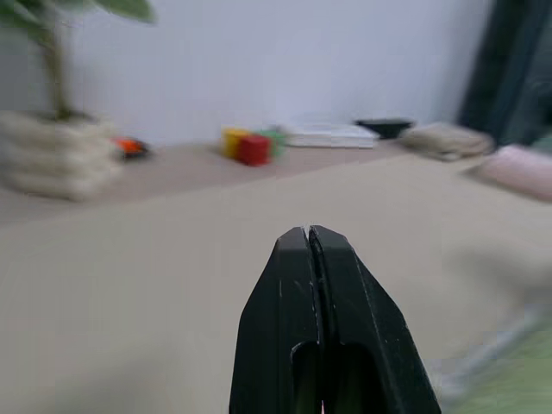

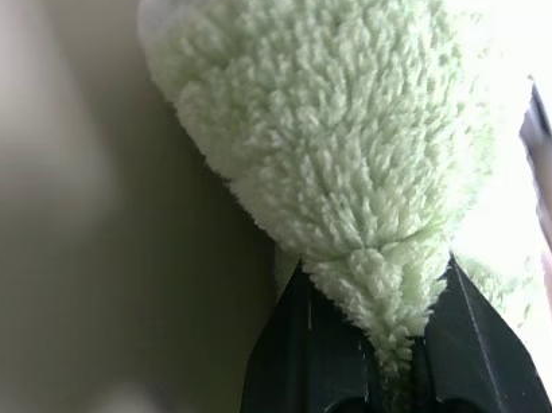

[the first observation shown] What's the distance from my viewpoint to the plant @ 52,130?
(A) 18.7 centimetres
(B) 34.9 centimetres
B

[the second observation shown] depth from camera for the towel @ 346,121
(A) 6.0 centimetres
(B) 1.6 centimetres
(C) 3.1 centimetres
A

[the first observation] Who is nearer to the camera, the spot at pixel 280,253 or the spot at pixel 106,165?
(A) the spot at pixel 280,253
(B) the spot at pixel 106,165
A

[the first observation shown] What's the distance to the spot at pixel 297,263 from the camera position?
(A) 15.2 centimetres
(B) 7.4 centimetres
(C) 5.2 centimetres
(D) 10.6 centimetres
B

